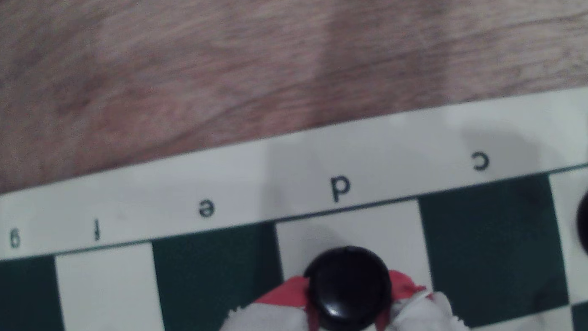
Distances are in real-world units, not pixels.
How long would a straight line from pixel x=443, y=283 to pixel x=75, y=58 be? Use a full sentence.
Taking depth into account, pixel x=443, y=283 and pixel x=75, y=58 are 5.4 inches apart.
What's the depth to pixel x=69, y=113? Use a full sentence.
The distance from the camera to pixel x=69, y=113 is 6.2 inches.
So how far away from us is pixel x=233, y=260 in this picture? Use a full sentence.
In camera coordinates, pixel x=233, y=260 has a depth of 5.4 inches.
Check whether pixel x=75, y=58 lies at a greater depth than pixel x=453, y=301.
yes
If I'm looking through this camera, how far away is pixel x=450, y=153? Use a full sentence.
Relative to the camera, pixel x=450, y=153 sits at a depth of 5.2 inches.
